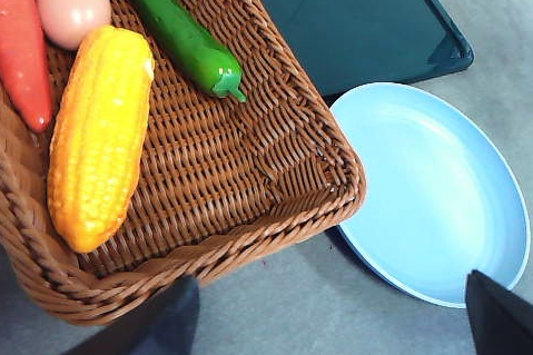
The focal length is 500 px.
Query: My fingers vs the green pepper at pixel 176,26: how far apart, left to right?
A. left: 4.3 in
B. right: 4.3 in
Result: A
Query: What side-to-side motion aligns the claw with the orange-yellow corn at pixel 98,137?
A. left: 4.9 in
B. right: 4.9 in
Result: A
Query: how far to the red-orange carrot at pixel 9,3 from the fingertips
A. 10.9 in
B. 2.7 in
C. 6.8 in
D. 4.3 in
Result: A
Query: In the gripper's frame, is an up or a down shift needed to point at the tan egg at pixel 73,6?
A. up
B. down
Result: A
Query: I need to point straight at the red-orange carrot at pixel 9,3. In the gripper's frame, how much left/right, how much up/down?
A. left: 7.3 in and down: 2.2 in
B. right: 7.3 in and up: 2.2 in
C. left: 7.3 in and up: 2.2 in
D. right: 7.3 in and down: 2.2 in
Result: C
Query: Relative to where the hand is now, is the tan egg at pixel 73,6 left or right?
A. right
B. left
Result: B
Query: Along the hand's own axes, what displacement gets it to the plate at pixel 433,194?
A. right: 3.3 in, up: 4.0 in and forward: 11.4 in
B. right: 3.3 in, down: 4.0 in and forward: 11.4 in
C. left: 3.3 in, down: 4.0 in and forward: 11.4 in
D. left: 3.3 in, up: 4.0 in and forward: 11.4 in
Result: B
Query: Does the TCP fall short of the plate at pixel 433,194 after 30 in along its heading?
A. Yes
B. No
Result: B
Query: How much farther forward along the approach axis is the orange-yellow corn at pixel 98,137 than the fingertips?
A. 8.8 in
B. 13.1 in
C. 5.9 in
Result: C
